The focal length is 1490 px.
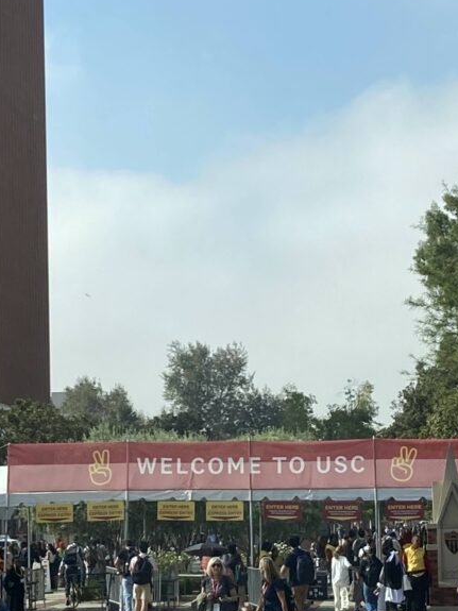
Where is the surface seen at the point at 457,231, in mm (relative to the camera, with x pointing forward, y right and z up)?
(48757, 7427, 2412)

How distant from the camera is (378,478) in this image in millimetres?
33146

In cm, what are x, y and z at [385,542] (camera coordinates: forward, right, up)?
(3970, 417, -633)

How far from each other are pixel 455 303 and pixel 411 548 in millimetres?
17210

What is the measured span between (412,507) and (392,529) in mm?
17930

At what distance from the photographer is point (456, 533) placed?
3044cm

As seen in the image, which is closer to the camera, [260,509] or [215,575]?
[215,575]

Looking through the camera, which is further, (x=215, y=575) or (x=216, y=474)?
(x=216, y=474)

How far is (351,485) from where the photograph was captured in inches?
1308

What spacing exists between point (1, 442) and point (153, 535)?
1345 cm

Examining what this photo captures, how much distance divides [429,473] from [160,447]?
6.10 metres

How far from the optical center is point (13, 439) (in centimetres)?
7092

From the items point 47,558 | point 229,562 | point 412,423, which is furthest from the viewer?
point 412,423

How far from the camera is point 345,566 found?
1287 inches

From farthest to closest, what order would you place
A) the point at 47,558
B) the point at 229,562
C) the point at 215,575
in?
the point at 47,558
the point at 229,562
the point at 215,575

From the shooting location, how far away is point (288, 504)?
33706 mm

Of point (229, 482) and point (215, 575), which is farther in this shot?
point (229, 482)

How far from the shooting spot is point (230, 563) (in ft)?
102

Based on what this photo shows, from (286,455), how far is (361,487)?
1.85 meters

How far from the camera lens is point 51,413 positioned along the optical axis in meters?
74.6

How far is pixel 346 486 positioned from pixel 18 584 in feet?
25.9

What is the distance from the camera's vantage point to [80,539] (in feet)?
191

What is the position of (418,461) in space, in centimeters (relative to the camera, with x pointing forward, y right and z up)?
(3315, 421, -348)
